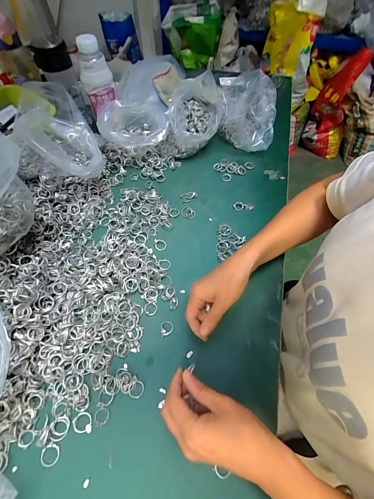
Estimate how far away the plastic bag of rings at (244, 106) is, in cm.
56.5
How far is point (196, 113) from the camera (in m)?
0.516
